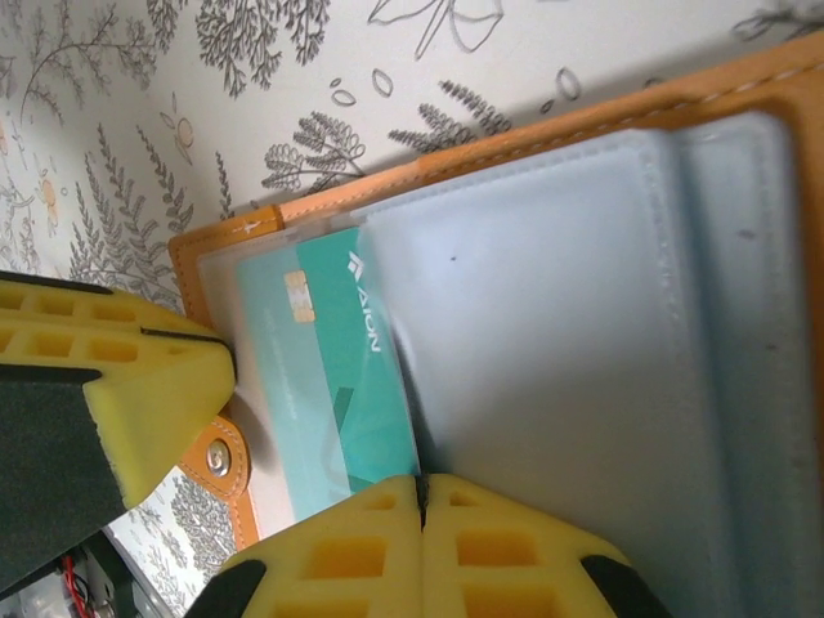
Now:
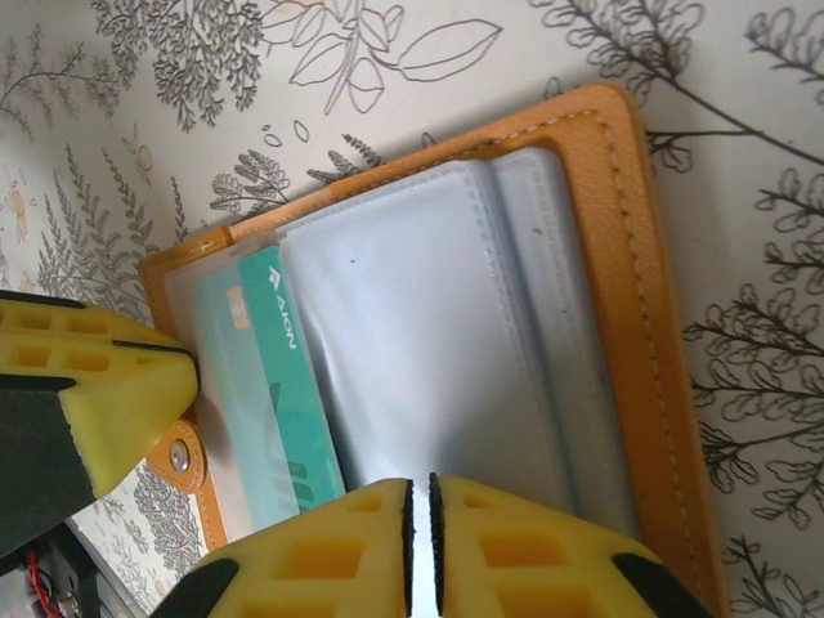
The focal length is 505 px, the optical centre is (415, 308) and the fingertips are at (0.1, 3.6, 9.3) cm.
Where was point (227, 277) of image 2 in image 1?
[284, 261]
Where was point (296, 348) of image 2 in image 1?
[381, 351]
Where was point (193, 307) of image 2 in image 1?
[234, 292]
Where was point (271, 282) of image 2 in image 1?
[350, 271]
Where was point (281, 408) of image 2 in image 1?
[351, 417]
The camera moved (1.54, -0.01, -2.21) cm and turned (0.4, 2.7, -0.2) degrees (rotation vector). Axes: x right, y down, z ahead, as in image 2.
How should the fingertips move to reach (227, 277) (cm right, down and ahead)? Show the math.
In image 1: (284, 261)
Lens distortion: small
Without the rotation = (284, 261) rotated by (-0.4, -2.7, 0.2) degrees = (259, 263)
Disparity in x = 259 - 227 = 32 px
Pixels from centre = 259 - 415 = -156 px
Depth = (focal length * move right - pixels from centre * move ahead) / disparity = (505 * 1.54 - (-156) * (-2.21)) / 32 = (777.7 - 344.76) / 32 = 432.94 / 32 = 13.5 cm
Right of the camera = (x - centre x) * depth / focal length = (227 - 415) * 13.5 / 505 = -5.0 cm
Down from the camera = (y - centre y) * depth / focal length = (277 - 308) * 13.5 / 505 = -0.8 cm
From the fingertips = (right, down, depth) - fingertips = (-5.0, -0.8, 13.5) - (0.1, 3.6, 9.3) = (-5.1, -4.4, 4.2) cm
Is that point where the fingertips would close? no
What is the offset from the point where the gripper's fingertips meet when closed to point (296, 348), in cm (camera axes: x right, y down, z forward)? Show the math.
In image 1: (381, 351)
Lens distortion: small
Without the rotation = (381, 351) rotated by (-0.4, -2.7, 0.2) degrees = (357, 355)
Disparity in x = 357 - 296 = 61 px
Pixels from centre = 357 - 415 = -58 px
Depth = (focal length * move right - pixels from centre * move ahead) / disparity = (505 * 1.54 - (-58) * (-2.21)) / 61 = (777.7 - 128.18) / 61 = 649.52 / 61 = 10.6 cm
Right of the camera = (x - centre x) * depth / focal length = (296 - 415) * 10.6 / 505 = -2.5 cm
Down from the camera = (y - centre y) * depth / focal length = (348 - 308) * 10.6 / 505 = 0.8 cm
From the fingertips = (right, down, depth) - fingertips = (-2.5, 0.8, 10.6) - (0.1, 3.6, 9.3) = (-2.6, -2.8, 1.3) cm
Is that point where the fingertips would close? no
